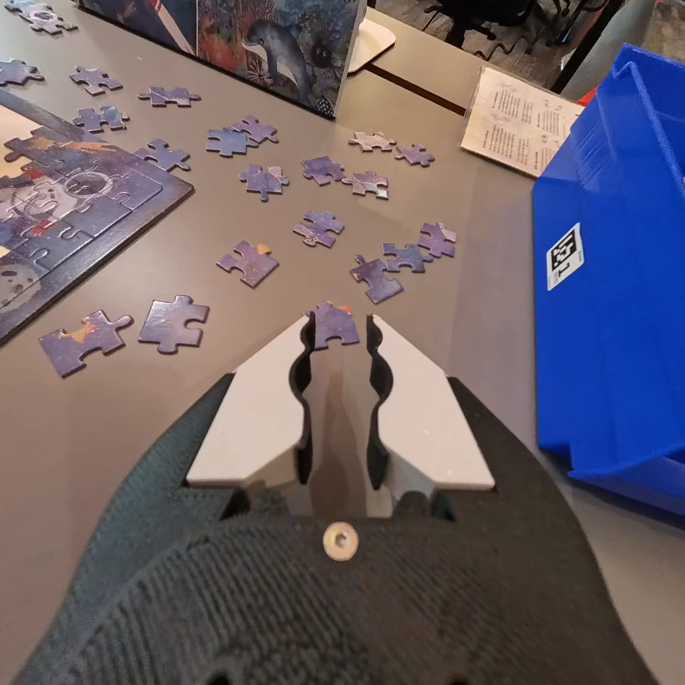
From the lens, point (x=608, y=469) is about 12.0 centimetres away.
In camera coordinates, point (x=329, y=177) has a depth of 25.0 centimetres.
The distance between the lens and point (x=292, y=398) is 8.4 centimetres.
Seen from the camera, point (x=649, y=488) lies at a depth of 12.4 centimetres.
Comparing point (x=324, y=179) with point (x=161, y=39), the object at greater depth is point (x=161, y=39).
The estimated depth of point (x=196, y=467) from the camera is 6.6 centimetres.
